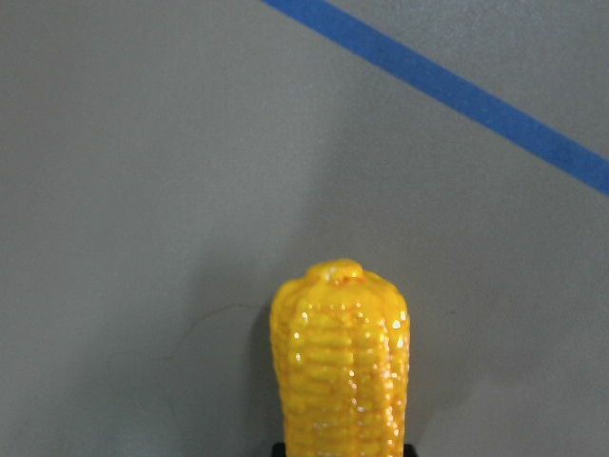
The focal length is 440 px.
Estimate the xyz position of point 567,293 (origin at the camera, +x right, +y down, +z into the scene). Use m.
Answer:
(0.093, 0.024, 0.155)

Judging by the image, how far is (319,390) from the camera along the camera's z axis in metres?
0.12

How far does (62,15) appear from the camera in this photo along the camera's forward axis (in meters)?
0.15

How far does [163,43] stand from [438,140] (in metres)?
0.10

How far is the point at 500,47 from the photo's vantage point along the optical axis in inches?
5.79

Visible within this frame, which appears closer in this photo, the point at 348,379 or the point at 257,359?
the point at 348,379

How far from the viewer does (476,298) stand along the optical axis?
15.6cm

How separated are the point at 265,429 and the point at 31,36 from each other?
0.16 metres

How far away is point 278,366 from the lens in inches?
5.20

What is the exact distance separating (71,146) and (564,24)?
174 mm

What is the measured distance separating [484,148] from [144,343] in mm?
141

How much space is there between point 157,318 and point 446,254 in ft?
0.35

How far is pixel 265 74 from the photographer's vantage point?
0.15 m

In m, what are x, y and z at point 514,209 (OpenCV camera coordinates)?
(0.073, -0.006, 0.153)

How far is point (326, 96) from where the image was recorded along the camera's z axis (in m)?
0.15

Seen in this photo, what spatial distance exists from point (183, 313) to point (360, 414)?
2.93 inches

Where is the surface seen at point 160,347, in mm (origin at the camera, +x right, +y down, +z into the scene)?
(-53, 44, 162)

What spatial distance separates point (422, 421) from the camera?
16.2 centimetres

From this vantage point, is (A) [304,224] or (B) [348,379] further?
(A) [304,224]

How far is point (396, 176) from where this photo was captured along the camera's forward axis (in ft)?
0.50
